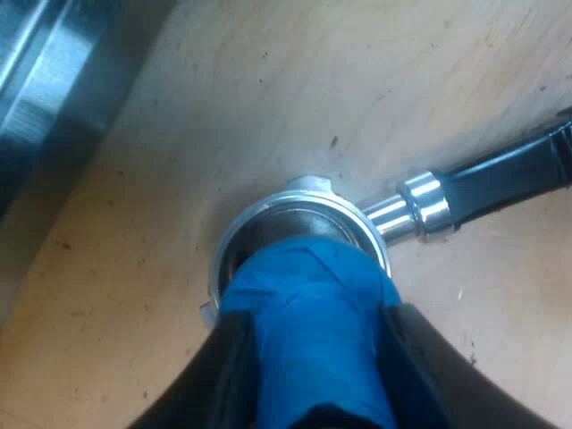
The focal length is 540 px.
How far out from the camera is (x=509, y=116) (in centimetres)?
22.2

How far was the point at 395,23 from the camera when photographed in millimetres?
215

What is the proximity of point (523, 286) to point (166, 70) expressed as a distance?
6.56 inches

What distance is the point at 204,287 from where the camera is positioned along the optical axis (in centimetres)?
21.0

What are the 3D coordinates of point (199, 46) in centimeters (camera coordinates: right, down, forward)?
(-3.5, -6.9, 20.6)

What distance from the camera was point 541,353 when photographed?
228 millimetres

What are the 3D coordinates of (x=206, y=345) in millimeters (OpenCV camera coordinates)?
(-16, 22, 100)

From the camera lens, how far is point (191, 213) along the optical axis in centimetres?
20.8

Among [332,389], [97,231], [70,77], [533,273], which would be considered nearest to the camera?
[332,389]

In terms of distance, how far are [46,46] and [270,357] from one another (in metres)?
0.107

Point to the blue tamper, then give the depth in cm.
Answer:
(308, 304), 12.3 cm

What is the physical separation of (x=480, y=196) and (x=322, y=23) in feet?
0.293

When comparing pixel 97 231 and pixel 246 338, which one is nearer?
pixel 246 338

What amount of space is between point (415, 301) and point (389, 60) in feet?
0.318

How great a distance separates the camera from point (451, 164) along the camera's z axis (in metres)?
0.220

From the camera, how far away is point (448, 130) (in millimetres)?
219

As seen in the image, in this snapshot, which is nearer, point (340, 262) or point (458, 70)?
point (340, 262)

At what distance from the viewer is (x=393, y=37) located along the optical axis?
0.705 ft
